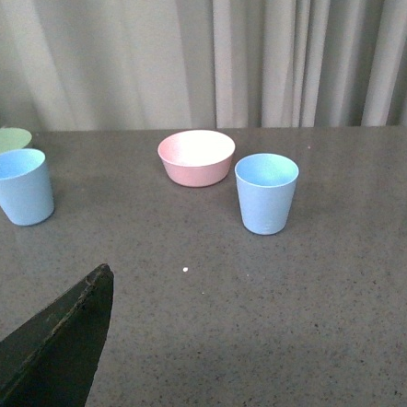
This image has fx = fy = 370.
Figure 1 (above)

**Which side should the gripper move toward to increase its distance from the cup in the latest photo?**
Left

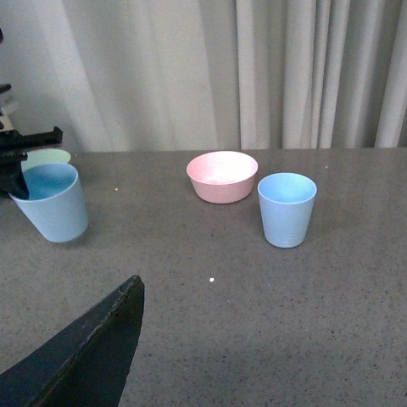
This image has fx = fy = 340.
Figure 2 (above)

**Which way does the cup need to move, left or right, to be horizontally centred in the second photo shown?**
Left

